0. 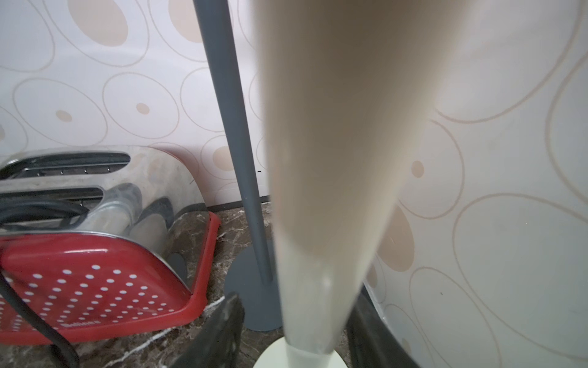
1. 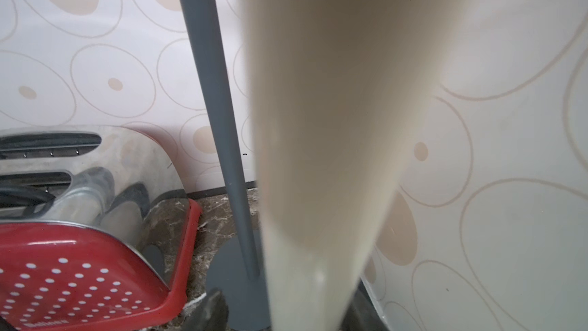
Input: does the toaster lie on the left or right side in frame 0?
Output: left
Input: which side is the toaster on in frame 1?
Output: left
